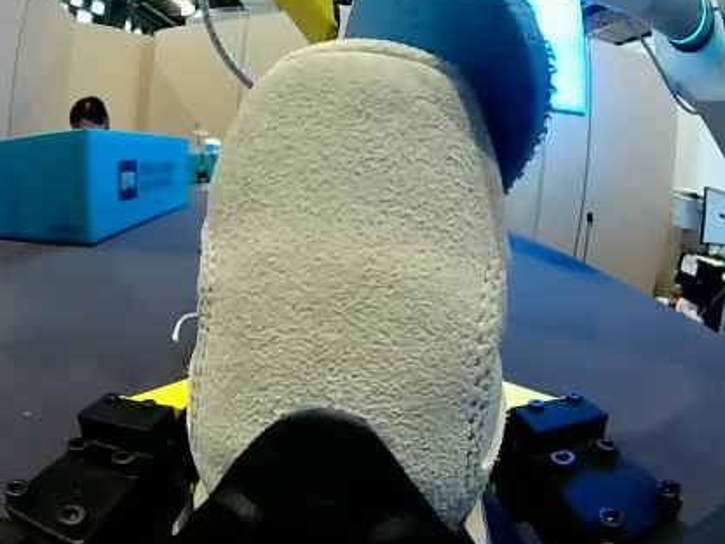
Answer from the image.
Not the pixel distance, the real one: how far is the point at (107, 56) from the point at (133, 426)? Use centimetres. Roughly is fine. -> 288
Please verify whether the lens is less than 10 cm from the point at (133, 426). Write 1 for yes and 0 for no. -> 1
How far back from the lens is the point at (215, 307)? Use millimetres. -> 57
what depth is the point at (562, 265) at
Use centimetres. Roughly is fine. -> 43
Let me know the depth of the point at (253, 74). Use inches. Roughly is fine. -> 84
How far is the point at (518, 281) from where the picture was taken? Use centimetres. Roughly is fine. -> 36
